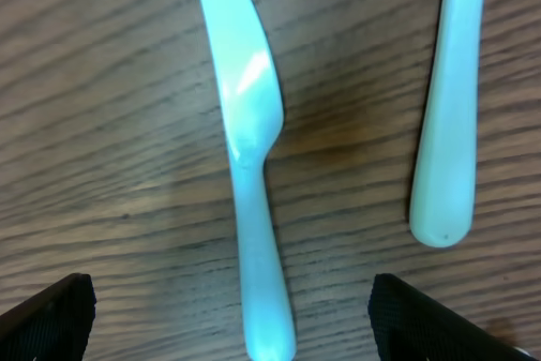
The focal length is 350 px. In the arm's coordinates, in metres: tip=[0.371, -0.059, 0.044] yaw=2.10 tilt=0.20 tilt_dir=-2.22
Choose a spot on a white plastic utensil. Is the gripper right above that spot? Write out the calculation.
White plastic utensil: at (242, 57)
Going straight down, the gripper lands at: (236, 223)
Error right in the image ≈ 0.002 m
Error up in the image ≈ 0.065 m
Image right, in the arm's axes = (cos(yaw), sin(yaw)) = (cos(2.10), sin(2.10)) = (-0.505, 0.863)
Image up, in the arm's axes = (-sin(yaw), cos(yaw)) = (-0.863, -0.505)
Move = error right × image right + error up × image up = 0.002 × (-0.505, 0.863) + 0.065 × (-0.863, -0.505) = (-0.057, -0.031) m
Goal = tip + move = (0.371, -0.059) + (-0.057, -0.031) = (0.314, -0.090) m
Length of the move = √((-0.057)² + (-0.031)²) = 0.065 m
Lined up (within 0.02 m)? 0.065 ≥ 0.02, so no
